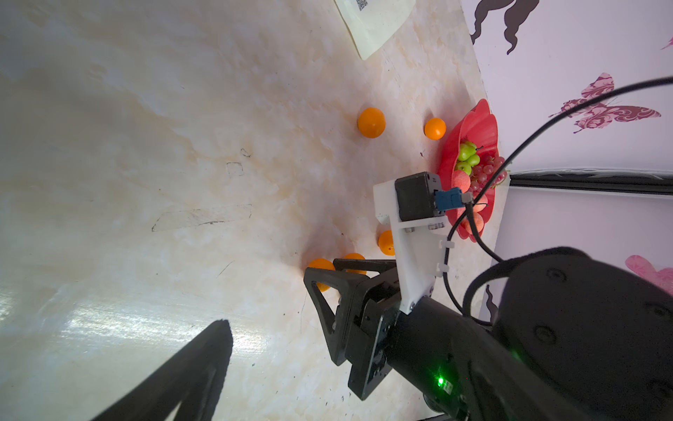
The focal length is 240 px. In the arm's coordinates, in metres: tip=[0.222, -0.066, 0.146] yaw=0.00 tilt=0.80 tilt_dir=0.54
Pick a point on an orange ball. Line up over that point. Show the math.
Orange ball: at (372, 119)
Spot straight below the gripper: (226, 254)
Gap right in the picture ≈ 0.153 m
Gap up in the picture ≈ 0.123 m
Picture right, in the arm's axes = (cos(yaw), sin(yaw)) = (cos(0.00), sin(0.00)) = (1.000, 0.000)
Picture up, in the arm's axes = (-sin(yaw), cos(yaw)) = (0.000, 1.000)
Move = gap right × picture right + gap up × picture up = 0.153 × (1.000, 0.000) + 0.123 × (0.000, 1.000) = (0.153, 0.123) m
New position = tip + move = (0.222, -0.066) + (0.153, 0.123) = (0.375, 0.057) m
Distance to move = √(0.153² + 0.123²) = 0.196 m
Already lined up (within 0.02 m)? 0.196 ≥ 0.02, so no
